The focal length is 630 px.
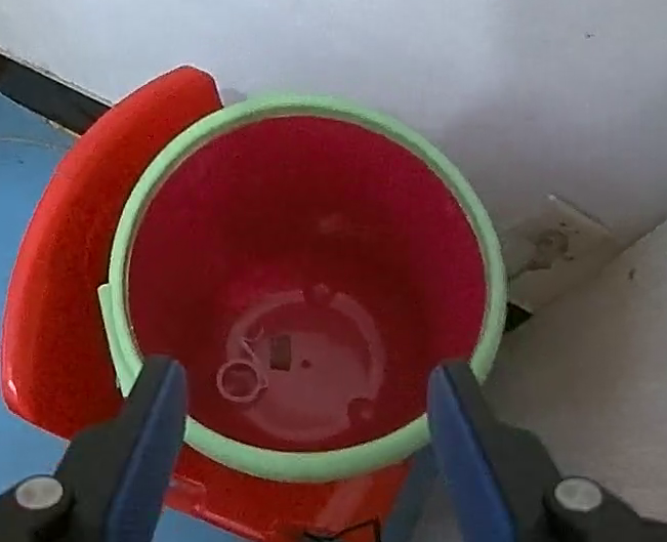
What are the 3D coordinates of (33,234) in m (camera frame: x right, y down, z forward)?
(-0.185, -0.020, 0.357)

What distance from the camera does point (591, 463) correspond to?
0.47 meters

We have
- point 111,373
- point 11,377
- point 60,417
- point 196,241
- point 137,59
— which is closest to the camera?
point 11,377

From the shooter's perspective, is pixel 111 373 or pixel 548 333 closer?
pixel 111 373

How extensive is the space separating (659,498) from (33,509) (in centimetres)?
40.3

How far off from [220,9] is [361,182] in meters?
0.24

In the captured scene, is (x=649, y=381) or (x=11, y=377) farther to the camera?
(x=649, y=381)

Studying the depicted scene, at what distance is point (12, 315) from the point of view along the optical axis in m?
0.34

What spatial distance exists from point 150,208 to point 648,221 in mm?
472

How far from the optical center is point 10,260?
831mm

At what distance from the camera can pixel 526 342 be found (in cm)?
75.6

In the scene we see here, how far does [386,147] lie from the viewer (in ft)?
1.41

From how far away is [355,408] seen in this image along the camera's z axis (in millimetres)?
597

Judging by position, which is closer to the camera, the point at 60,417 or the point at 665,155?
the point at 60,417

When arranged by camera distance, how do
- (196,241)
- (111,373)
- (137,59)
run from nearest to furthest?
(111,373) → (196,241) → (137,59)

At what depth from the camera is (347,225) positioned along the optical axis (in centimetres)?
54.0

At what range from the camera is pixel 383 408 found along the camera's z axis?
59.4 cm

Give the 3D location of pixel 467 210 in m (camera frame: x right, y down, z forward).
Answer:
(0.088, -0.039, 0.405)

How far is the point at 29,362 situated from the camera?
1.131 ft

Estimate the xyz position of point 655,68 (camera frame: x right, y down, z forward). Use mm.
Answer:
(252, -151, 423)

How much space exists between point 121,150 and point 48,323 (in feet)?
0.41

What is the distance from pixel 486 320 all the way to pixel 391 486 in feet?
0.93

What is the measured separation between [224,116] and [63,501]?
0.36m
